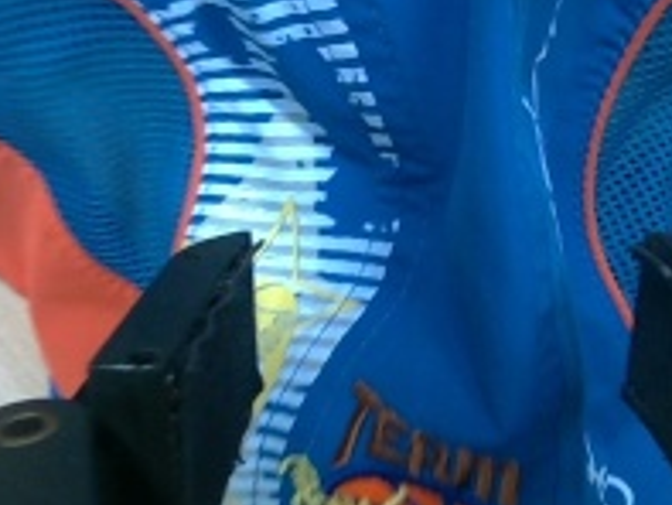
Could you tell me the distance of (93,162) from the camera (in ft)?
0.418

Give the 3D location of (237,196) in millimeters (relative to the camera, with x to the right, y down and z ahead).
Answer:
(-16, -9, 124)

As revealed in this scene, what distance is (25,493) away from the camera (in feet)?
0.195

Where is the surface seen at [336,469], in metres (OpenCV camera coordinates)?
(0.000, 0.035, 0.120)

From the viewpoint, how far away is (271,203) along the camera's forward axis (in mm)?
124

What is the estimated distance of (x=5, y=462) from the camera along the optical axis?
0.063m

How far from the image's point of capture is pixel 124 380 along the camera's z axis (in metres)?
0.070

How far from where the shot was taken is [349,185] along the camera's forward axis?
12.7 cm

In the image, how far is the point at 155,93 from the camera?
0.132m

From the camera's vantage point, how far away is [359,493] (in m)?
0.120

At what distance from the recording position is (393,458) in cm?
11.9
